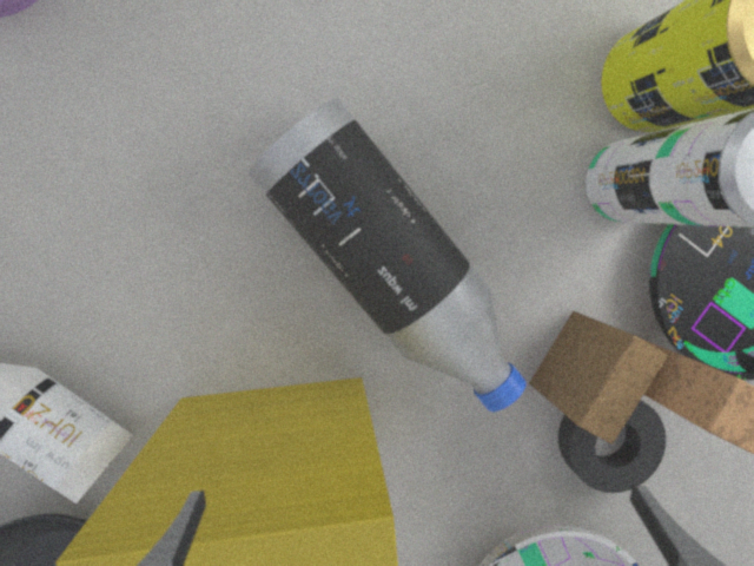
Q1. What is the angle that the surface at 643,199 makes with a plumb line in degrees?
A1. 0°

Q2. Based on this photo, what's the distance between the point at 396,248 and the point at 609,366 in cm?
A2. 13.7 cm

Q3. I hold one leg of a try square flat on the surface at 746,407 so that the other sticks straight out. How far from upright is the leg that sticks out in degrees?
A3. 0°

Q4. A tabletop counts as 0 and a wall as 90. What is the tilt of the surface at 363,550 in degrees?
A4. 0°

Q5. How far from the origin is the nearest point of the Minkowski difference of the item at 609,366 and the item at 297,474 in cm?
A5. 11.4 cm

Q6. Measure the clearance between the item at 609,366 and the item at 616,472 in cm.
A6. 1.1 cm

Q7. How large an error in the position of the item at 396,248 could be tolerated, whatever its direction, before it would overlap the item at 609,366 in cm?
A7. 2.0 cm

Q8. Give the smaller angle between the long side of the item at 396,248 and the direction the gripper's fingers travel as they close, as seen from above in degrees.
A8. 51°

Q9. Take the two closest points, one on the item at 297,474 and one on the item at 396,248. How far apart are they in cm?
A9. 3.2 cm

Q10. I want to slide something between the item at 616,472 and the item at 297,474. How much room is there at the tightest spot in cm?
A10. 13.3 cm

